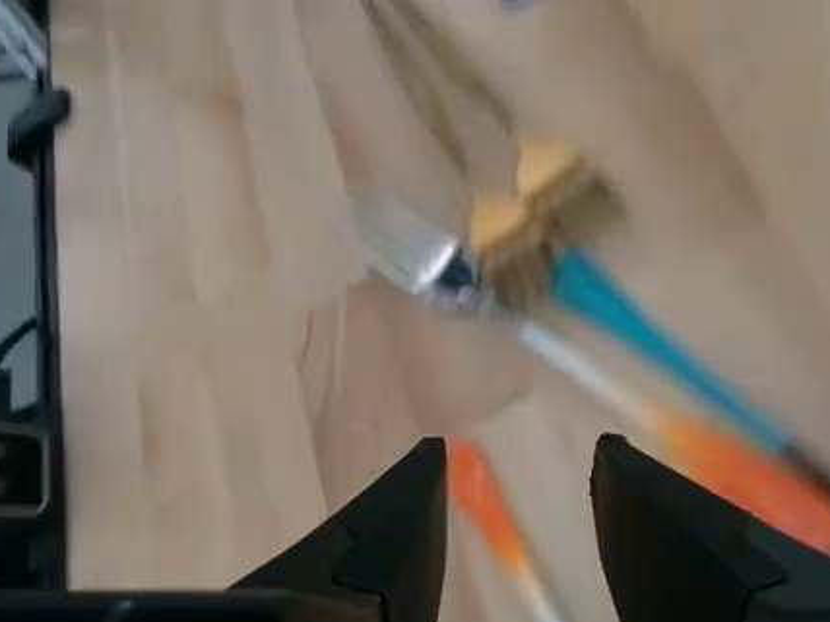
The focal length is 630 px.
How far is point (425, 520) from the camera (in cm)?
7.7
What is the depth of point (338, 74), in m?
0.303
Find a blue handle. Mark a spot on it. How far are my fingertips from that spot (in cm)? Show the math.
Where the fingertips would meet: at (528, 459), depth ≈ 10.9 cm
Blue handle: at (590, 293), depth ≈ 21.6 cm
Ahead = object depth - fingertip depth = 21.6 - 10.9 = 10.7 cm
Right of the fingertips ≈ 3.1 cm
Down from the fingertips ≈ -3.9 cm
Distance = √(ahead² + right² + down²) = √(10.7² + 3.1² + (-3.9)²) = 11.8 cm
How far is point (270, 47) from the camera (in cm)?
33.3
